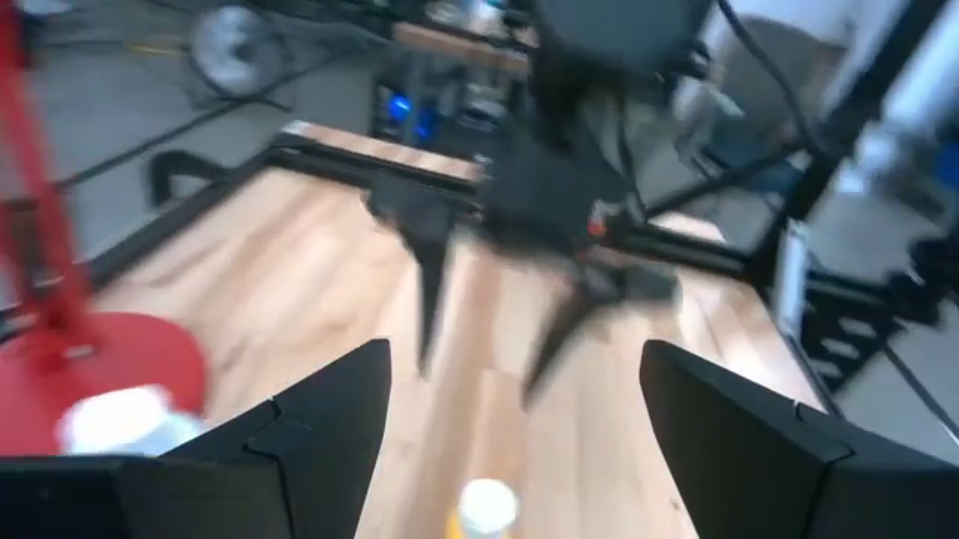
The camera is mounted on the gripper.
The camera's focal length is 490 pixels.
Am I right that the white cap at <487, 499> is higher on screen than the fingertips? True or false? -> false
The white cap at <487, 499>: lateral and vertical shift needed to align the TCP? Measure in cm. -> 0.8 to the left, then 13.6 down
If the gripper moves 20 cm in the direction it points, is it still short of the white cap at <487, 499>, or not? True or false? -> false
